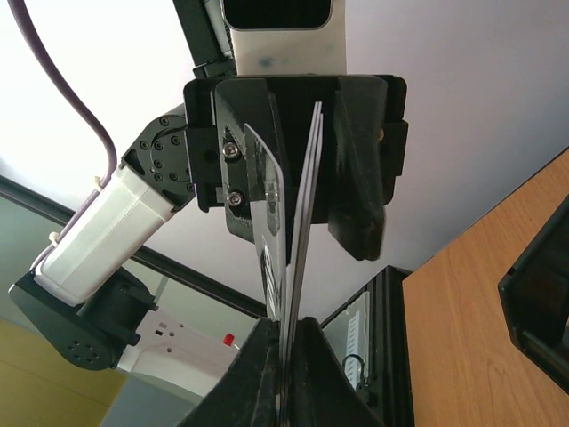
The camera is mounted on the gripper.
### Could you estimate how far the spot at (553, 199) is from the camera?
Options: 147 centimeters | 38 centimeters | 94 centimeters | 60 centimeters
38 centimeters

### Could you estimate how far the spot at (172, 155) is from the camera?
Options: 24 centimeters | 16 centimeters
24 centimeters

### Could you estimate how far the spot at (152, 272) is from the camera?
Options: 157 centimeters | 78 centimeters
78 centimeters

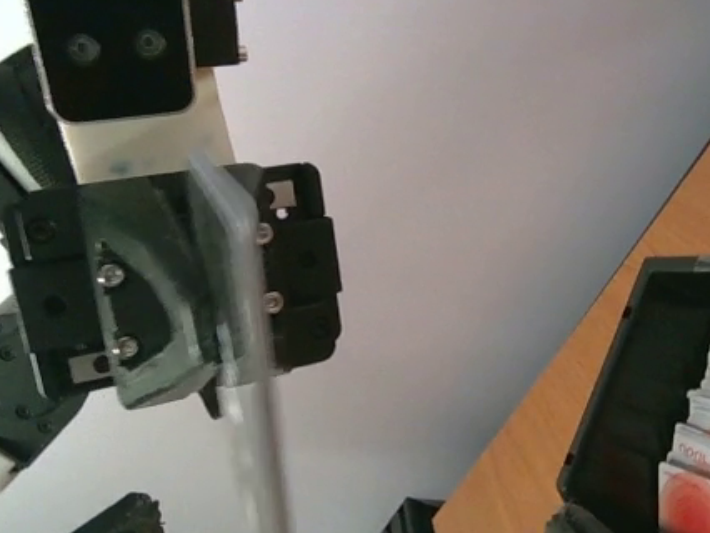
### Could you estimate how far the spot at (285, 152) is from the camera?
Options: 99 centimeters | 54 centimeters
54 centimeters

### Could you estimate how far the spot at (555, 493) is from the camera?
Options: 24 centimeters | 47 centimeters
47 centimeters

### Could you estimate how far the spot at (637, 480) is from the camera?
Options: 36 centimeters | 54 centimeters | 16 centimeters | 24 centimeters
36 centimeters

